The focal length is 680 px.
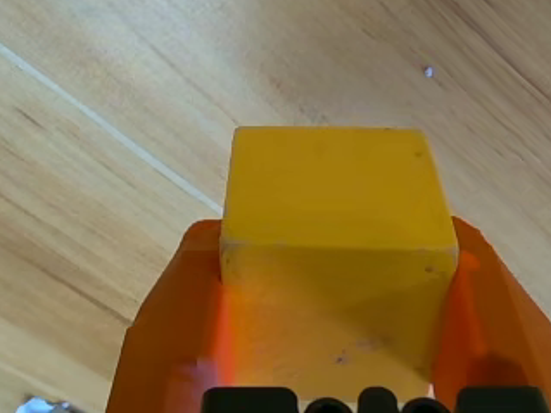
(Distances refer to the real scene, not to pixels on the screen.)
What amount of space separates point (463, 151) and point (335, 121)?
42 millimetres

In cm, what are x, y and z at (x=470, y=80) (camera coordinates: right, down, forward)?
(5.8, -3.8, 20.0)

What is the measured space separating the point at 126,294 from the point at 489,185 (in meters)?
0.131

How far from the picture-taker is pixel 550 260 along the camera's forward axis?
0.234 m

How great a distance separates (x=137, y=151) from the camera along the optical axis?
21.5 cm

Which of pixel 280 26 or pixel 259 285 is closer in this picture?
pixel 259 285

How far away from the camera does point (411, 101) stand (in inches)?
8.03

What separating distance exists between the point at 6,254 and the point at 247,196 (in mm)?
141

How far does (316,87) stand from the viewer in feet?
0.664

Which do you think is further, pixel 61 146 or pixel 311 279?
pixel 61 146

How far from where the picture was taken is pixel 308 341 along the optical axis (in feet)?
0.439

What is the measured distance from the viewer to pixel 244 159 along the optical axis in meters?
0.135

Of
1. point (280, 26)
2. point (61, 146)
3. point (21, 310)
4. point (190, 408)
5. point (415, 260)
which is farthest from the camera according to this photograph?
point (21, 310)

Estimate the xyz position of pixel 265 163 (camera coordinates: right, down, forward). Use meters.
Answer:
(-0.002, -0.009, 0.134)

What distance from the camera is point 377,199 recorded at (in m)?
0.127

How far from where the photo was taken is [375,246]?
4.66 inches

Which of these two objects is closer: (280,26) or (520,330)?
(520,330)

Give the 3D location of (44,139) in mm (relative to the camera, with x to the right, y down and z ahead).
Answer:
(-72, -21, 213)

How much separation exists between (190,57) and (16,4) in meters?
0.050

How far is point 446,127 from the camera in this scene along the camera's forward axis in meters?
0.208

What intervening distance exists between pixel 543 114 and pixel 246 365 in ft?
0.413

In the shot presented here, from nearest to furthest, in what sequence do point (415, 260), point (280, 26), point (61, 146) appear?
1. point (415, 260)
2. point (280, 26)
3. point (61, 146)

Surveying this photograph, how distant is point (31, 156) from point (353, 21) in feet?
0.356
